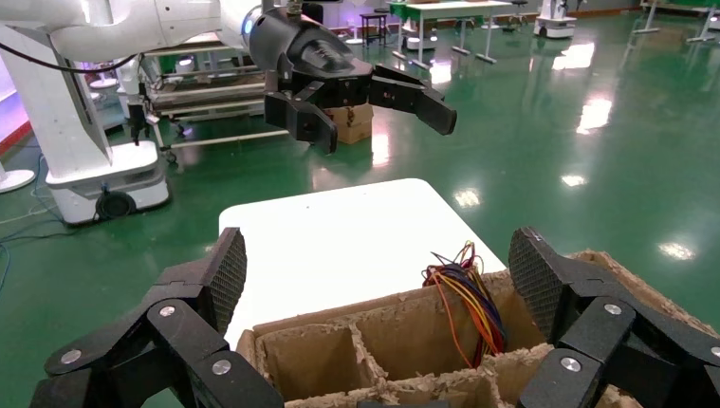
How far into the scene is point column 701, row 119, counting from the camera (m)? Answer: 3.29 metres
Can you tell how far point column 180, row 253 is from the camera (m)? Answer: 1.96 metres
I'd like to know the distance between point column 701, row 119 and point column 409, row 385. I need it in m. Answer: 4.02 metres
depth of point column 384, row 158
I need it in m. Answer: 2.92 metres
How far from point column 384, row 158 is point column 445, row 163 (m)? Answer: 0.42 metres
